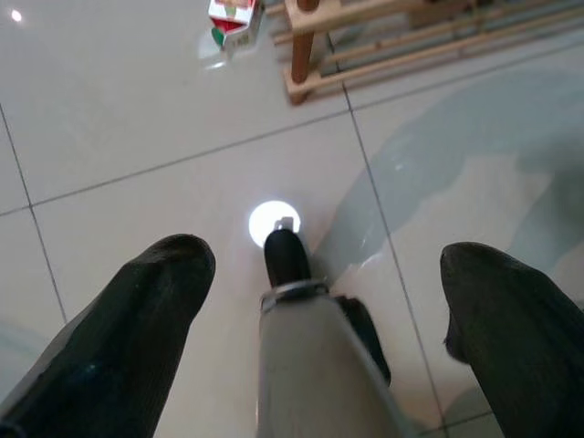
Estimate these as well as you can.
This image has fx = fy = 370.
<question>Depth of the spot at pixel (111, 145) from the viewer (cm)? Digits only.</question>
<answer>63.8</answer>
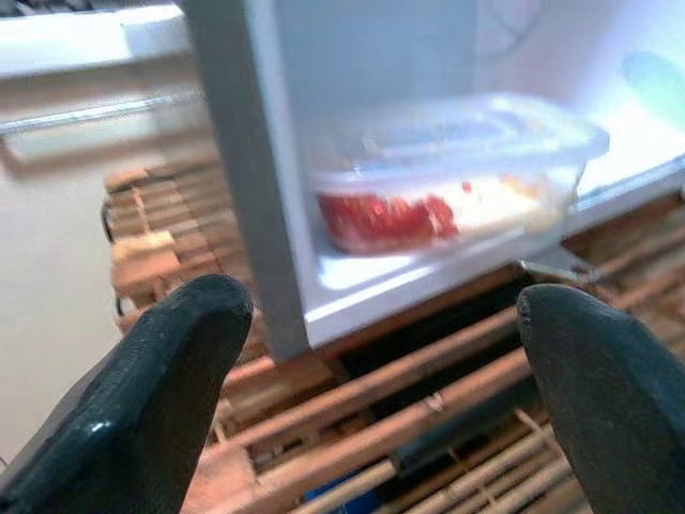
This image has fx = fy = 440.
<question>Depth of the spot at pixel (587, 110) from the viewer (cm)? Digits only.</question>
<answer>41.4</answer>
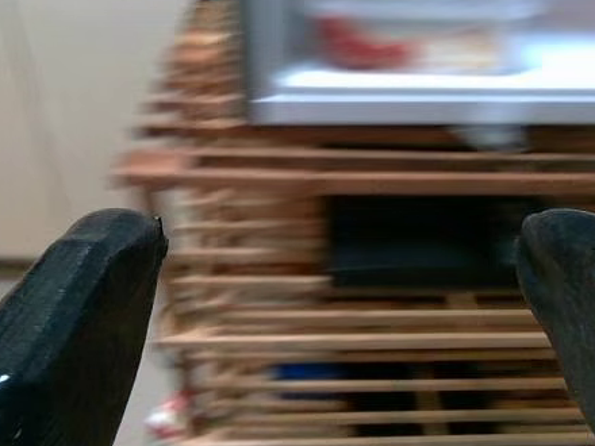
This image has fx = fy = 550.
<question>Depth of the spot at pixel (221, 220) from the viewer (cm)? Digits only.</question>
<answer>75.6</answer>
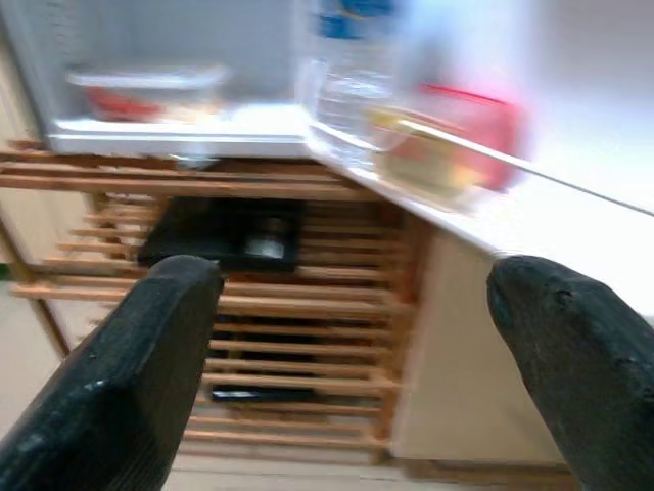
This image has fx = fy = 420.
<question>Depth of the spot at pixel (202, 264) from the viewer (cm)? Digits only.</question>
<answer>8.6</answer>
